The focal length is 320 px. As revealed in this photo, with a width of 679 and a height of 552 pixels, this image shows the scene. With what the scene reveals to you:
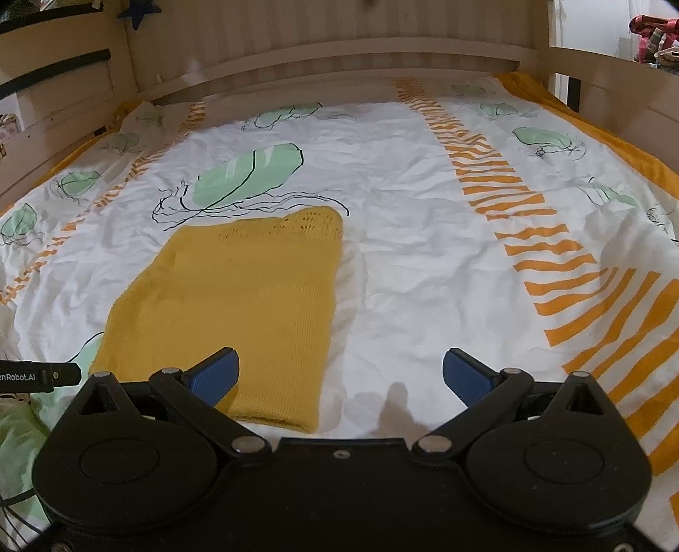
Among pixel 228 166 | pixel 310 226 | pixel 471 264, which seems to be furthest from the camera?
pixel 228 166

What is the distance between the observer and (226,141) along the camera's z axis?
0.729 meters

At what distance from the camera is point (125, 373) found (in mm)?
191

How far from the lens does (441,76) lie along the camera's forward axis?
95.9 centimetres

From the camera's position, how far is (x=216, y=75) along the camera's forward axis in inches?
40.72

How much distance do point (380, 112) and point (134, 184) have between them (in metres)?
0.620

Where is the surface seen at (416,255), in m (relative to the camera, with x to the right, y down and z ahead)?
(0.064, -0.020, 0.275)

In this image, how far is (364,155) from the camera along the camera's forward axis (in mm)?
492

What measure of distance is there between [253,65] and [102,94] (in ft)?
2.241

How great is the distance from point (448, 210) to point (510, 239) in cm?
8.2

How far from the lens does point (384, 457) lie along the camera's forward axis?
2.14 inches

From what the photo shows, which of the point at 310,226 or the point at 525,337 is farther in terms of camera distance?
the point at 310,226

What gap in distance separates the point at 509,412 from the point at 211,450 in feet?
0.227

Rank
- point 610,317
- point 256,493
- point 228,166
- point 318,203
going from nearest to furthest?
point 256,493 → point 610,317 → point 318,203 → point 228,166

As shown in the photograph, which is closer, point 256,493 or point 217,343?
point 256,493

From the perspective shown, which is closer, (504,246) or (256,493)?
(256,493)

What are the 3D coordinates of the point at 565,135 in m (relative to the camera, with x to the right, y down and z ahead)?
(0.467, -0.300, 0.493)

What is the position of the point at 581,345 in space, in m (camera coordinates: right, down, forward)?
(0.162, 0.046, 0.167)

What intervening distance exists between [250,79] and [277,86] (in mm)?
149

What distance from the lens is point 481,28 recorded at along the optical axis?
0.854 meters

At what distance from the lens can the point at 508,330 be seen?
0.639 feet

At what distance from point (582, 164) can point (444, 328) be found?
464 mm

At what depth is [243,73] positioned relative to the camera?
1.056m
